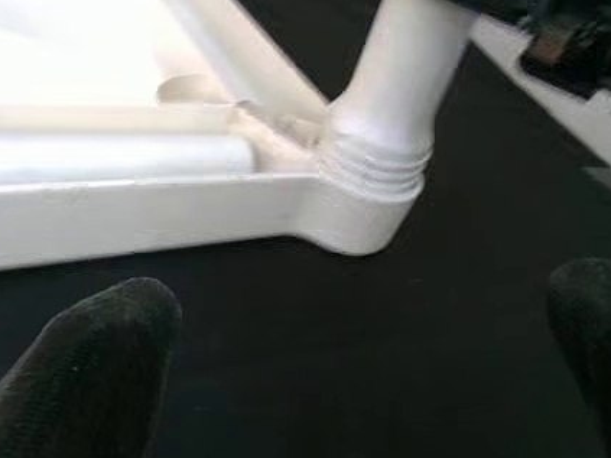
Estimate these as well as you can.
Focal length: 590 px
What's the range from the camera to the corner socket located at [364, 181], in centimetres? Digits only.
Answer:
24.2
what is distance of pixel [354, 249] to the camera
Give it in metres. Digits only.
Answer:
0.259
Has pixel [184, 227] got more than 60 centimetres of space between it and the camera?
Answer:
no
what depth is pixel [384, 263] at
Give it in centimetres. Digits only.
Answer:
27.3
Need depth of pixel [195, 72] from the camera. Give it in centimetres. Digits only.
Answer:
28.7
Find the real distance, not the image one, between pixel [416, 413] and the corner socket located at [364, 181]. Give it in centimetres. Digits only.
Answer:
9.3
